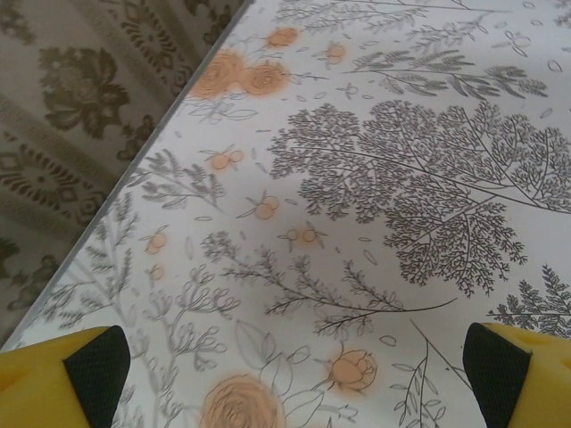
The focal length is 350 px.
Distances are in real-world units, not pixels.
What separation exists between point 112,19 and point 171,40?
0.187ft

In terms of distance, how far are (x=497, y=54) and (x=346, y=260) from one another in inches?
5.87

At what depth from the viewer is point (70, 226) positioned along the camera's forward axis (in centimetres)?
27.4

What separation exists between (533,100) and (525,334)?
6.04 inches

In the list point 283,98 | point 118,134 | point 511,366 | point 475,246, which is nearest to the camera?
point 511,366

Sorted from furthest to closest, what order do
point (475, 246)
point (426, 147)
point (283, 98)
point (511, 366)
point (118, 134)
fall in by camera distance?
point (118, 134), point (283, 98), point (426, 147), point (475, 246), point (511, 366)

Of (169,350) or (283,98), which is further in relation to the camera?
(283,98)

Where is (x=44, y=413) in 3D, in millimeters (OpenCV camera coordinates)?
(-46, 37, 64)

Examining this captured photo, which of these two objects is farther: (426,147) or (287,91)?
(287,91)

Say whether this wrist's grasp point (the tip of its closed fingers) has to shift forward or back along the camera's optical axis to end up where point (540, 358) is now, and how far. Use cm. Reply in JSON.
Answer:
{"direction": "back", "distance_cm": 2.5}

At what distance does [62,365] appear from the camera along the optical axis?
69 millimetres

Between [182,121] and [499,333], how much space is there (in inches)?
8.74

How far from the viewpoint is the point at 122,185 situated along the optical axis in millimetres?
232

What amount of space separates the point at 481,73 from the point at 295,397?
198 millimetres

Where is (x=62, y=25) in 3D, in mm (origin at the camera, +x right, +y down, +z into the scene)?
(-144, -121, 220)

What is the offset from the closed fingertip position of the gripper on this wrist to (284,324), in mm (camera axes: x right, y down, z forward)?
(-4, 19, 74)

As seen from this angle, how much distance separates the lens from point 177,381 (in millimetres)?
170

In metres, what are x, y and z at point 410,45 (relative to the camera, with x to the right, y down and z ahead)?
(0.077, -0.107, 0.217)

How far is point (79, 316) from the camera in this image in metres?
0.199

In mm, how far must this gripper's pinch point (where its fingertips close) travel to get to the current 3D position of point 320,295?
77

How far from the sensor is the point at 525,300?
0.146 metres

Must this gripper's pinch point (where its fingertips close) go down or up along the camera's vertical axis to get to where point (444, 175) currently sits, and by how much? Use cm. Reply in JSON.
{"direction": "up", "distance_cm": 5.5}

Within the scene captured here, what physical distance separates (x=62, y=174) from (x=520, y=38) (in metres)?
0.313

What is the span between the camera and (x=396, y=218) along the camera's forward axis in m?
0.175

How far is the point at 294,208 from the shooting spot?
0.192 metres

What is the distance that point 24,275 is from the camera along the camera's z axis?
254mm

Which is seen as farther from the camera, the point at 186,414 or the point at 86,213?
the point at 86,213
